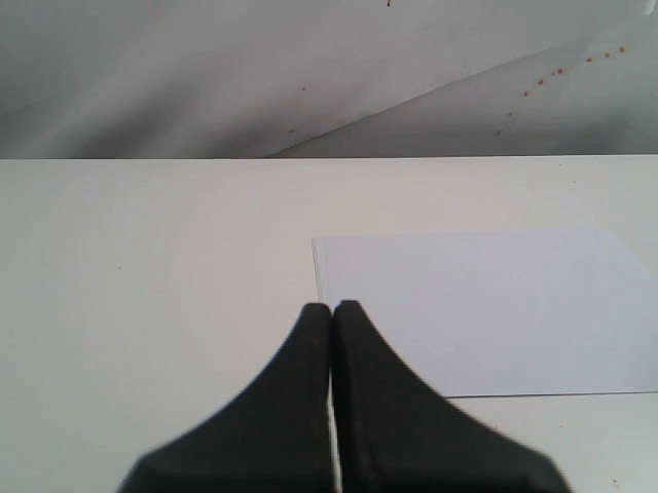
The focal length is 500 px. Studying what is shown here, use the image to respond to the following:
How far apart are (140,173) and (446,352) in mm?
475

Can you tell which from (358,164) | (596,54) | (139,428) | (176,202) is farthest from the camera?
(596,54)

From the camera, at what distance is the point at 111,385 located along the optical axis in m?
0.382

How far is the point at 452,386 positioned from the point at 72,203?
48.1cm

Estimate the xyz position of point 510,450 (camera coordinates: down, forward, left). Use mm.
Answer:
(26, 60, -21)

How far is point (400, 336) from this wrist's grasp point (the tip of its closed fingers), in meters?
0.322

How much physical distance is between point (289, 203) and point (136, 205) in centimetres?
18.3

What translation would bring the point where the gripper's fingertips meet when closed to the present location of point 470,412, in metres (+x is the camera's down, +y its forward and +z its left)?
(0.104, 0.248, -0.102)

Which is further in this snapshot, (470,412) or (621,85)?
(621,85)

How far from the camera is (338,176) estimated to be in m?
0.687

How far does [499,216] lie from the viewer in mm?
603

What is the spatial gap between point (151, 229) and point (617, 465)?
0.474m

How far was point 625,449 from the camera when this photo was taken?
34.5 centimetres

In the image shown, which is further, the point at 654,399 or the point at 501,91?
the point at 501,91

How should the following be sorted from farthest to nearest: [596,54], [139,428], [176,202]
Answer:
[596,54]
[176,202]
[139,428]

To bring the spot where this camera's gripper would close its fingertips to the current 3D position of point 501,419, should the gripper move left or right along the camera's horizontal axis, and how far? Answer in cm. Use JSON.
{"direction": "right", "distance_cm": 12.2}

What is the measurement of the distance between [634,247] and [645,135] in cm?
51.6

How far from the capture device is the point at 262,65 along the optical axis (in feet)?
2.574

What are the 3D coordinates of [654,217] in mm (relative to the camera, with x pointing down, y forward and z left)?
(-8, 607, -388)

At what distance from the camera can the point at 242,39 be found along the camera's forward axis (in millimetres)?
751

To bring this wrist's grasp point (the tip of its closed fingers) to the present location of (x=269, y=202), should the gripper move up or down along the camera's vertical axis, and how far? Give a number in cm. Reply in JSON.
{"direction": "up", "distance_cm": 5.8}

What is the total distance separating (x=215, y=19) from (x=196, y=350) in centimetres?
50.6

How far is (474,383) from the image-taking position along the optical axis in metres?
0.389

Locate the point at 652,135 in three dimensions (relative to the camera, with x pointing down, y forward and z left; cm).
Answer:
(-16.6, 95.6, -60.8)

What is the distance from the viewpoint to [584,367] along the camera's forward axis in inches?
15.98

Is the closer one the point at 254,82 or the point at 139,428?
the point at 139,428

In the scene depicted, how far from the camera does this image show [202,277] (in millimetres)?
493
